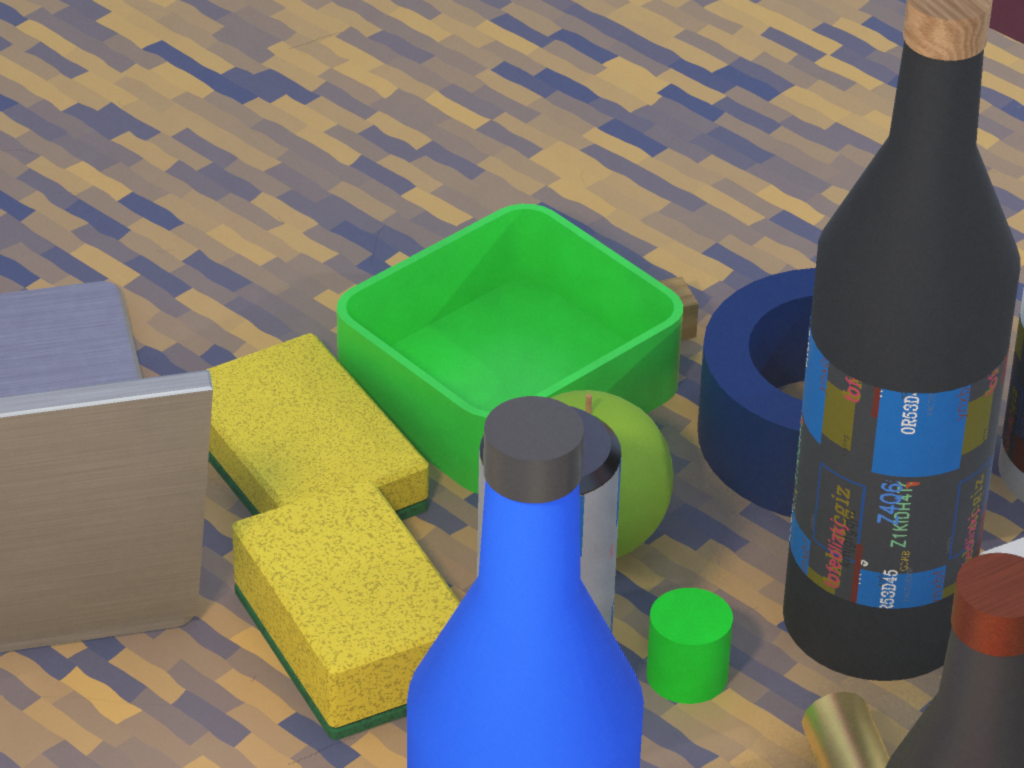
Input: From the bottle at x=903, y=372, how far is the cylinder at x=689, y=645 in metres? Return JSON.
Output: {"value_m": 0.15}
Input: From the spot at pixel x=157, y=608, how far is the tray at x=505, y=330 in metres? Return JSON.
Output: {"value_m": 0.24}
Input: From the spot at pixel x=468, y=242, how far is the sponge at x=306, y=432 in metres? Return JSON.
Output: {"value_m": 0.14}
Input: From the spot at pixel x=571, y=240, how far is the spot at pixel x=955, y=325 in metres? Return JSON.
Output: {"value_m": 0.31}
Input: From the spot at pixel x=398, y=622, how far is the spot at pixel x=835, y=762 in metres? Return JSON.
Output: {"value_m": 0.18}
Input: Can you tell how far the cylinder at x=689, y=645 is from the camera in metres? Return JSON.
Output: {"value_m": 1.35}
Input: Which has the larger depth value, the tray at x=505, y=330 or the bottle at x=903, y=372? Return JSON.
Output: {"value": "tray"}
